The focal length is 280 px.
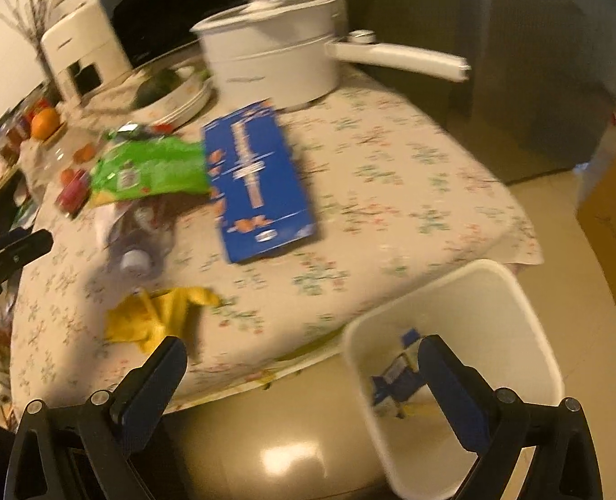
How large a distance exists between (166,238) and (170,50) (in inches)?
18.27

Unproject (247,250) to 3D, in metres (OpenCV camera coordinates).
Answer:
(-0.055, 0.001, 0.248)

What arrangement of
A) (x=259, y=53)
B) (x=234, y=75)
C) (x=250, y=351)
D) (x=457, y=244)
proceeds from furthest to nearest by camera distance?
1. (x=234, y=75)
2. (x=259, y=53)
3. (x=457, y=244)
4. (x=250, y=351)

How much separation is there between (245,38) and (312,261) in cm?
31.3

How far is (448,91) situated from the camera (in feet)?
1.417

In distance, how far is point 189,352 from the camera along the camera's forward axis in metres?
0.224

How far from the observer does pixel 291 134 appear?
1.231 ft

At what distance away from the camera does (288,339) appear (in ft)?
0.745

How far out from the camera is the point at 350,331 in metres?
0.263

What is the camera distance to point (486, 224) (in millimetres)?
251

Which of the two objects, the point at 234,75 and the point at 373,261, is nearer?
the point at 373,261

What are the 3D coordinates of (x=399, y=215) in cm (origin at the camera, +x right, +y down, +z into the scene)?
(9.3, -3.6, 27.2)

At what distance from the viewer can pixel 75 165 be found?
465 mm

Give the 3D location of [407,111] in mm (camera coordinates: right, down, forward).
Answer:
(156, -219, 378)

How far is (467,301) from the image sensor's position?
332 mm

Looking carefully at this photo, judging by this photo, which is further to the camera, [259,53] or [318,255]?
[259,53]

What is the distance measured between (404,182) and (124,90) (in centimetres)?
67.5

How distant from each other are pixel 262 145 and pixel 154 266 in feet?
0.600

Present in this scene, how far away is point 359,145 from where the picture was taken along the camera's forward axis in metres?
0.340

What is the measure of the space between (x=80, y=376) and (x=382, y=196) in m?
0.409

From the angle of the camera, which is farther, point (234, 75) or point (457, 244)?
point (234, 75)

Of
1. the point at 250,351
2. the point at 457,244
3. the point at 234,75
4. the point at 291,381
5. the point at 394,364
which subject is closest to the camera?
the point at 250,351

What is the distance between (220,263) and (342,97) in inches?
13.42
